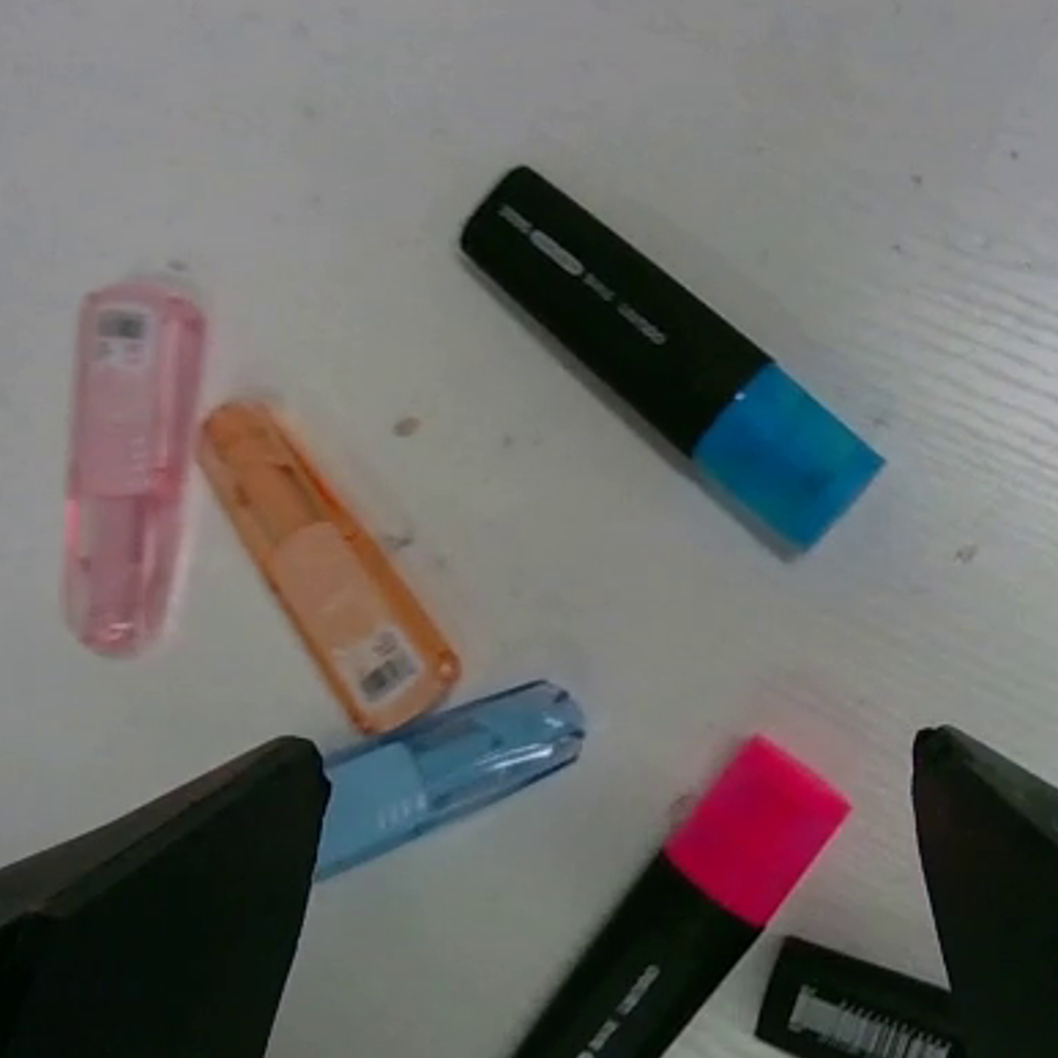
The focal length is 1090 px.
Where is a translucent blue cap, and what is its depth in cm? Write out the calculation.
Pixel: (777, 452)
Opposite edges: (726, 408), (844, 510)
Apparent span = sqrt((844 - 726)**2 + (510 - 408)**2) = 156 px
Physical span ~ 3.2 cm
Distance from the camera = focal length * physical span / apparent span = 1090 * 3.2 / 156 = 22.4 cm
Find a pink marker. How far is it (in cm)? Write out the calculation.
Pixel: (761, 826)
Opposite edges: (611, 916), (708, 992)
Apparent span = sqrt((708 - 611)**2 + (992 - 916)**2) = 123 px
Physical span ~ 2.6 cm
Distance from the camera = focal length * physical span / apparent span = 1090 * 2.6 / 123 = 23.0 cm
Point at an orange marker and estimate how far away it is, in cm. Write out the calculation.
Pixel: (389, 665)
Opposite edges: (222, 405), (421, 713)
Apparent span = sqrt((421 - 222)**2 + (713 - 405)**2) = 367 px
Physical span ~ 8.6 cm
Distance from the camera = focal length * physical span / apparent span = 1090 * 8.6 / 367 = 25.5 cm
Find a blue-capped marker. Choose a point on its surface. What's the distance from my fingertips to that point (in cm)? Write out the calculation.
Where the fingertips would meet: at (615, 757), depth ~ 14.9 cm
Blue-capped marker: at (682, 364), depth ~ 22.5 cm
Forward = object depth - fingertip depth = 22.5 - 14.9 = 7.6 cm
Right of the fingertips ~ 1.1 cm
Down from the fingertips ~ -7.2 cm
Straight-line distance = sqrt(forward**2 + right**2 + down**2) = sqrt(7.6**2 + 1.1**2 + (-7.2)**2) = 10.5 cm
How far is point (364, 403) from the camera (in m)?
0.253
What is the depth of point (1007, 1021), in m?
0.110
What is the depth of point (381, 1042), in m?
0.251
